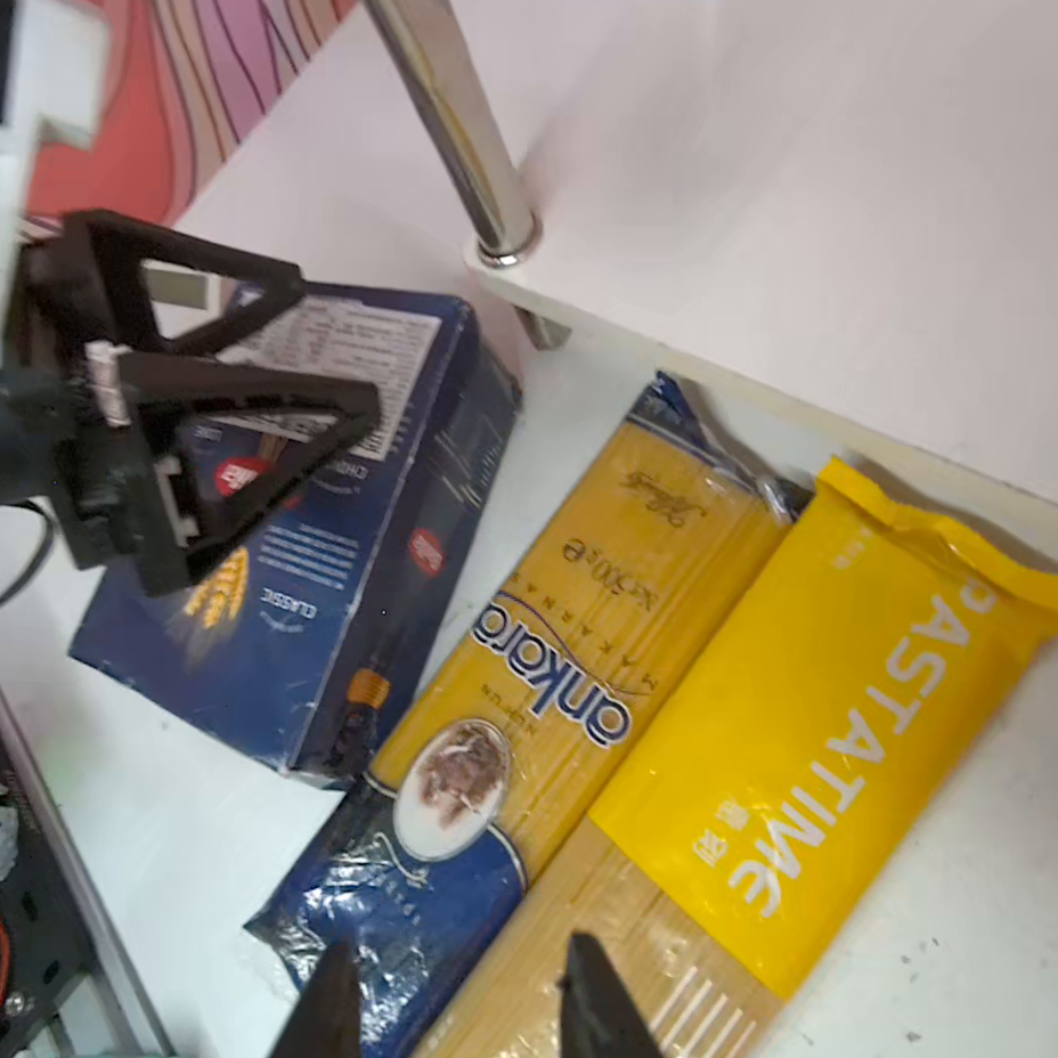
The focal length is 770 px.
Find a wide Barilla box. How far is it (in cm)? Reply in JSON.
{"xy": [281, 654], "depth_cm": 30.5}
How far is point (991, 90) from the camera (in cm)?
28.4
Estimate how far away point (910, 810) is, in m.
0.254
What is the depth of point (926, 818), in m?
0.257
